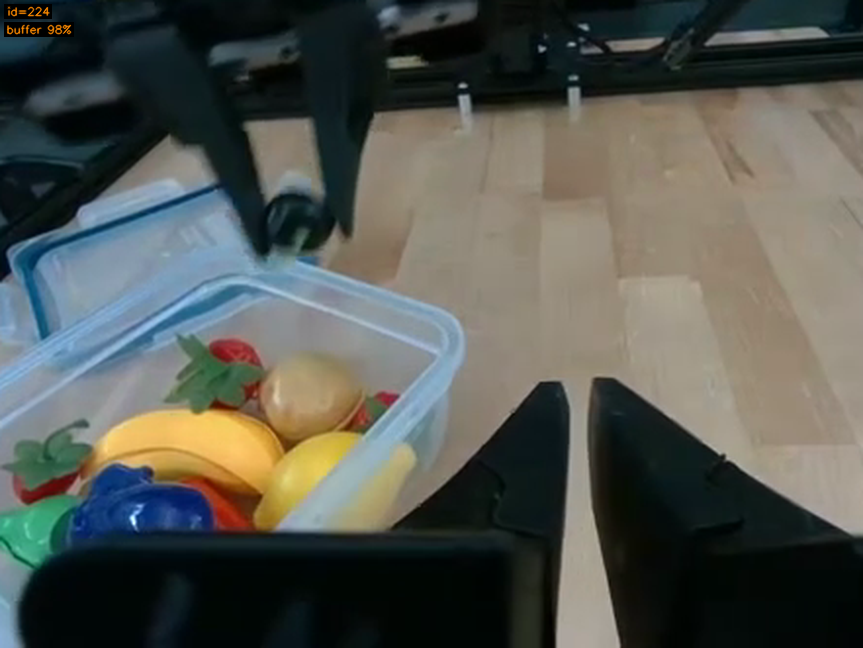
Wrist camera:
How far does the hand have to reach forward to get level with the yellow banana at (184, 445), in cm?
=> 12.5 centimetres
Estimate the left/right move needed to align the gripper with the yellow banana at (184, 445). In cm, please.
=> 14.8 centimetres left
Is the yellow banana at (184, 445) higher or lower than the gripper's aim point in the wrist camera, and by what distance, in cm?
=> 8.7 centimetres down
